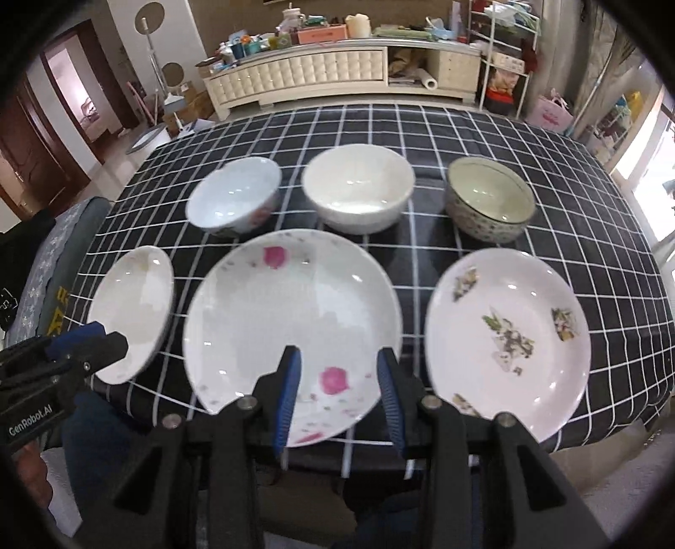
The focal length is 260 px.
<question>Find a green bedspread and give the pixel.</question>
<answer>I can't tell, because I don't see any green bedspread.</answer>
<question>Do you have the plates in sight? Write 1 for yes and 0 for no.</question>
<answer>1</answer>
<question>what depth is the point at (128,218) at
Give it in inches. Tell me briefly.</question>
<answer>13.3 in.</answer>
